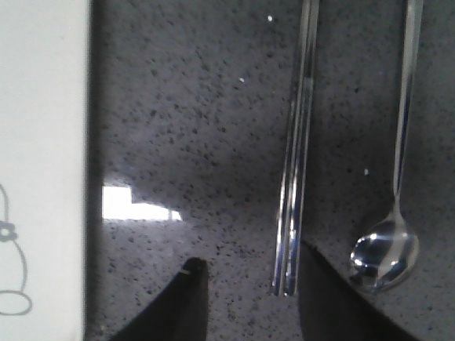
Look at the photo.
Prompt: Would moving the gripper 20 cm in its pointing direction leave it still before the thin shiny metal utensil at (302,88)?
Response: No

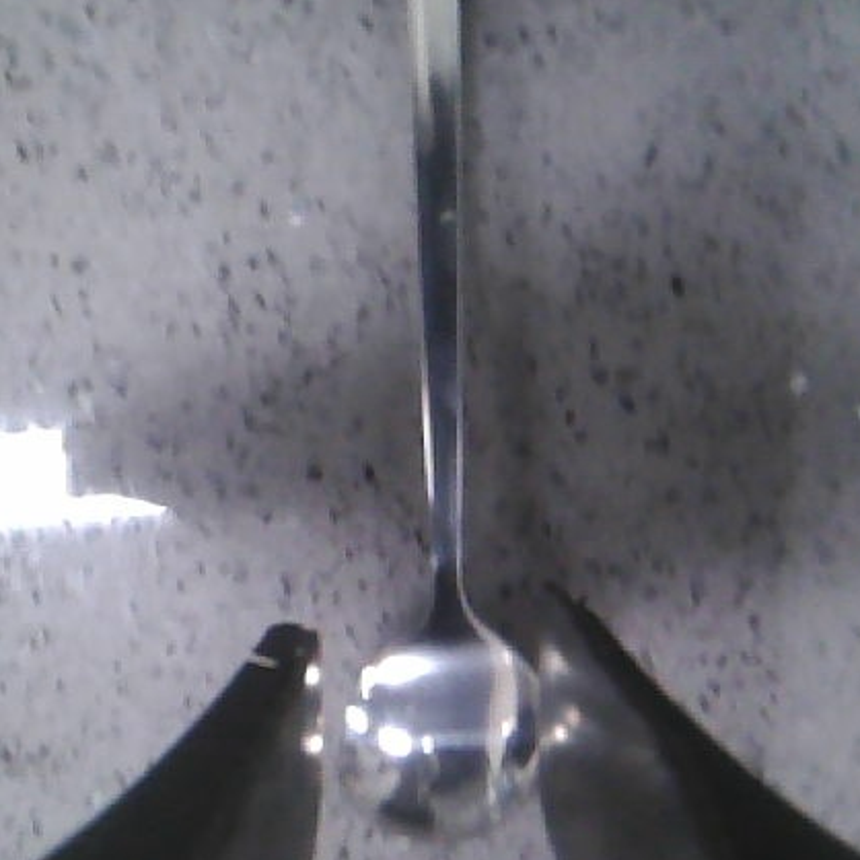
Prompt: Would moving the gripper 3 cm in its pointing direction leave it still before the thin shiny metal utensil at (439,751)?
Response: Yes

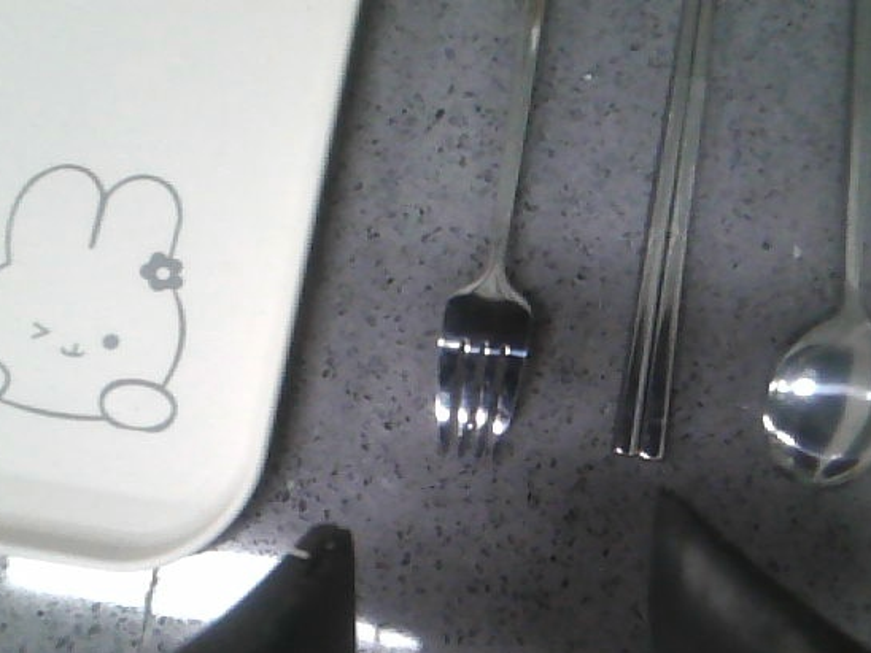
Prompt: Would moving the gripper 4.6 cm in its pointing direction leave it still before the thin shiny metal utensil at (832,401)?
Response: Yes

